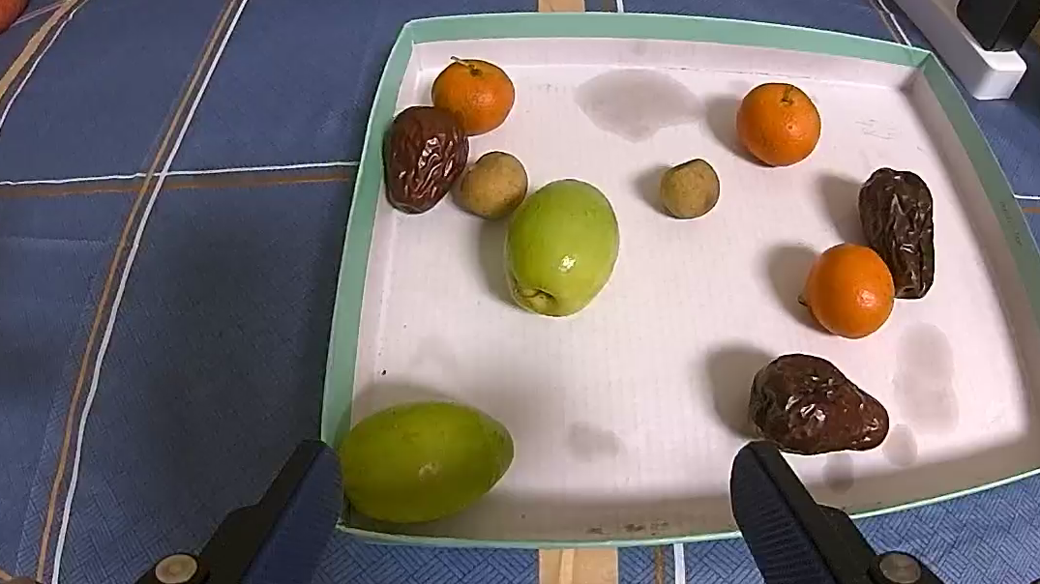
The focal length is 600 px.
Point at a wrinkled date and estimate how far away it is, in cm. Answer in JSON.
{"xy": [425, 143], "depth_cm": 22.5}
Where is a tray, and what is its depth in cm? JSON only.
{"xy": [618, 401], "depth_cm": 20.0}
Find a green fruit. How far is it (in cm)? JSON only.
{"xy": [414, 462], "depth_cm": 16.1}
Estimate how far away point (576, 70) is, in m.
0.281
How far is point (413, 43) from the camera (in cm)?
26.8
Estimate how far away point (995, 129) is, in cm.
27.6
